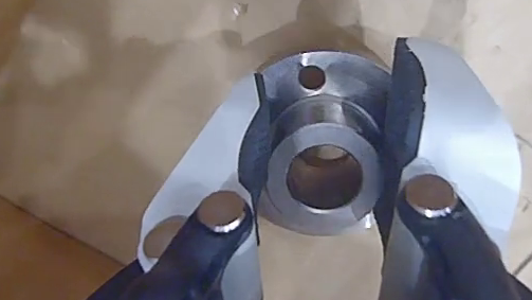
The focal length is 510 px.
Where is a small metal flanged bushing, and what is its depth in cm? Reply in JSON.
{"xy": [322, 171], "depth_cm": 13.6}
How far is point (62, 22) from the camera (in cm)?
14.8
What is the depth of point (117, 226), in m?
0.168
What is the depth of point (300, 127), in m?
0.123
